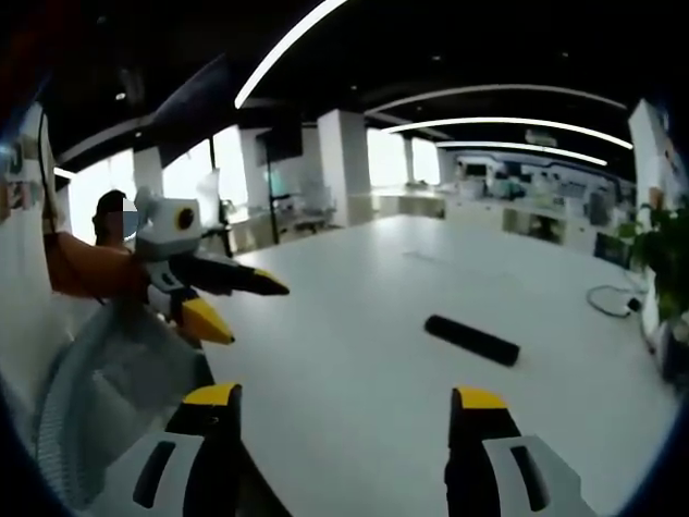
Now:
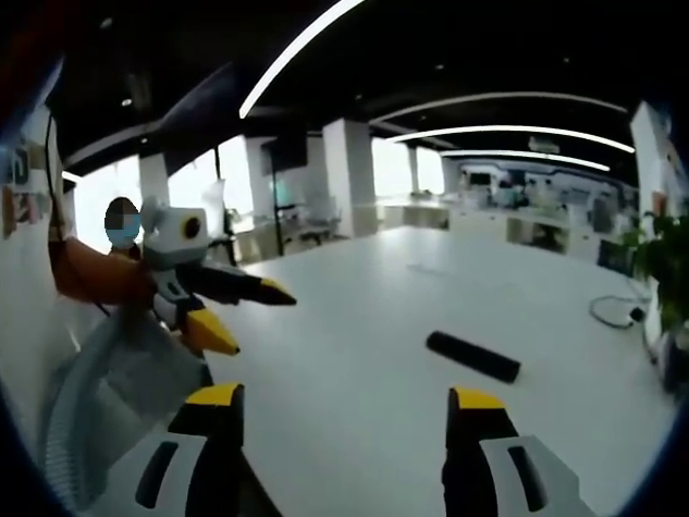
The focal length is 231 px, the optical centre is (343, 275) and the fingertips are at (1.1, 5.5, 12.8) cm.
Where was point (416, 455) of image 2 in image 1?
[417, 442]
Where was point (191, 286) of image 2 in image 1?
[184, 277]
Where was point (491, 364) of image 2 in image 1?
[490, 347]
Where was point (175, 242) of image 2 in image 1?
[169, 233]
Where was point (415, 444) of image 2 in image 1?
[415, 431]
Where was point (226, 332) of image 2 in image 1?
[222, 322]
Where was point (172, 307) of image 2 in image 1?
[166, 297]
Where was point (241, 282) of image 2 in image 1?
[234, 272]
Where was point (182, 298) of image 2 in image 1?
[176, 288]
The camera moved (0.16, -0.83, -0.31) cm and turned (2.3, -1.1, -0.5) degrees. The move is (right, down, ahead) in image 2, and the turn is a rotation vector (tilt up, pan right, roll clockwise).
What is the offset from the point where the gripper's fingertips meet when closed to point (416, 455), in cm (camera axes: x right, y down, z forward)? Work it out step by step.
Same point in image 1: (417, 442)
Lens distortion: too large to triangulate
Depth ~ 16.3 cm
Right of the camera ~ 7.0 cm
Down from the camera ~ 17.3 cm
Offset = (right, down, depth) - fingertips = (7.0, 17.3, 16.3) - (1.1, 5.5, 12.8) = (5.9, 11.8, 3.5) cm
Between the fingers? no
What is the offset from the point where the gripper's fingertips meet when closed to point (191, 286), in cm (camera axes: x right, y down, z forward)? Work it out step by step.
Same point in image 1: (184, 277)
Lens distortion: too large to triangulate
Depth ~ 23.2 cm
Right of the camera ~ -18.2 cm
Down from the camera ~ 1.4 cm
Offset = (right, down, depth) - fingertips = (-18.2, 1.4, 23.2) - (1.1, 5.5, 12.8) = (-19.3, -4.1, 10.4) cm
Between the fingers? no
